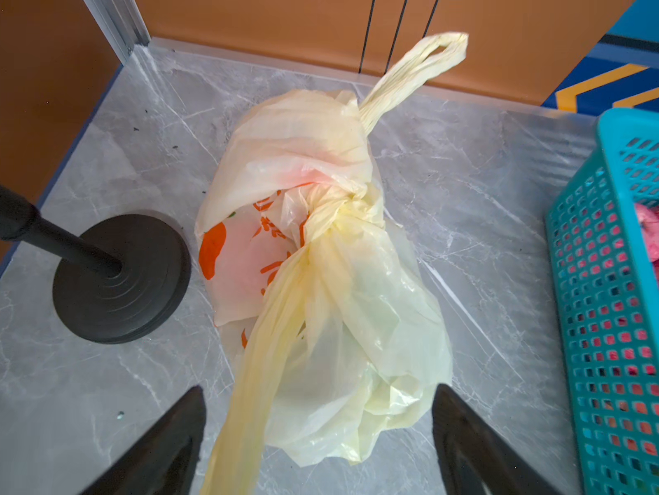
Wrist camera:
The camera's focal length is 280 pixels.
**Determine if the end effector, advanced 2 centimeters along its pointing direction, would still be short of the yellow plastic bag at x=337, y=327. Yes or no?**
yes

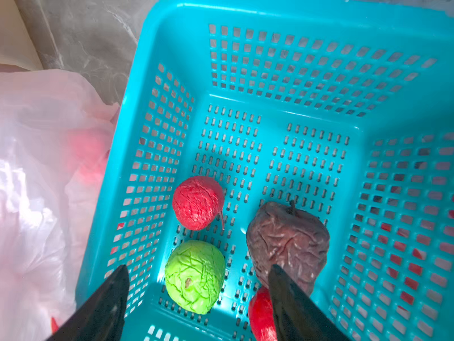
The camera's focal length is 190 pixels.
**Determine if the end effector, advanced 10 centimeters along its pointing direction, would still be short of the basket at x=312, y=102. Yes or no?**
yes

